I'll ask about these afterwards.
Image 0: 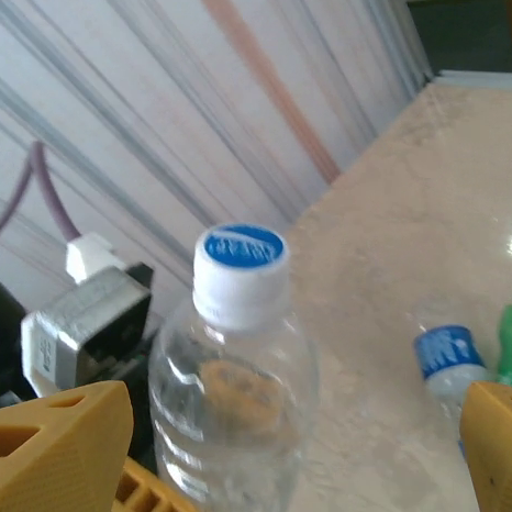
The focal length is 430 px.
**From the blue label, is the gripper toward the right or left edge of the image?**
right

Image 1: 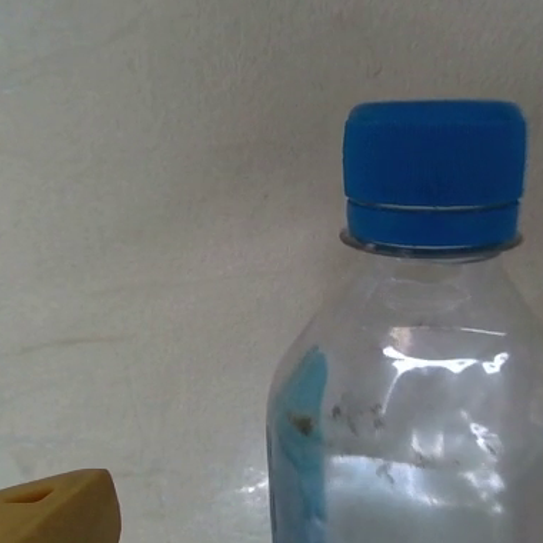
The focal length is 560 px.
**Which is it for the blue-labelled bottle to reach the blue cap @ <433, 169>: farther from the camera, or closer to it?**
closer

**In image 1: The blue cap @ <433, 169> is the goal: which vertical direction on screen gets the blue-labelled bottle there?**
up

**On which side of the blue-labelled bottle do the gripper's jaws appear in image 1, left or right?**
left

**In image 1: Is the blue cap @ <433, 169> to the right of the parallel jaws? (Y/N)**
Y

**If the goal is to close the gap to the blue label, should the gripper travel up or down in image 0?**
up

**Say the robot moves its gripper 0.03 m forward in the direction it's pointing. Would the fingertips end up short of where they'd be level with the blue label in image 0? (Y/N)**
Y

